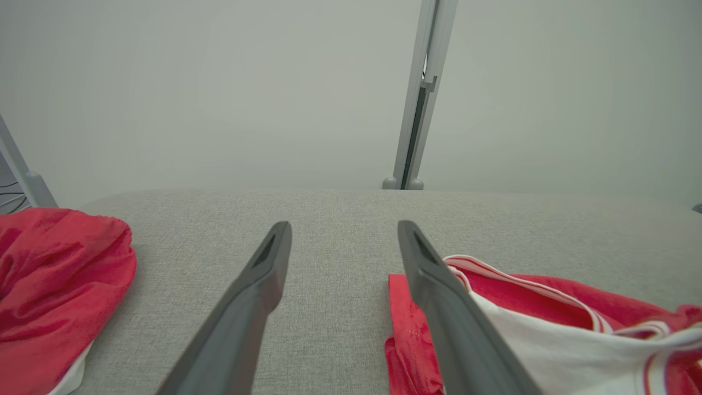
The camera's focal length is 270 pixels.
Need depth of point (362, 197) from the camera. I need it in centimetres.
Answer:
I'd say 39.4 centimetres.
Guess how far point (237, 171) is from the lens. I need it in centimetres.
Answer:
That's 70.6 centimetres.
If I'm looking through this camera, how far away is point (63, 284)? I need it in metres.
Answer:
0.174 metres from the camera.
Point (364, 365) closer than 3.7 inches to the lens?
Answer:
No.
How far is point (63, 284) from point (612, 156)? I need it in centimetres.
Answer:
It's about 113.0 centimetres.
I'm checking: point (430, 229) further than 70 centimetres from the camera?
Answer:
No.
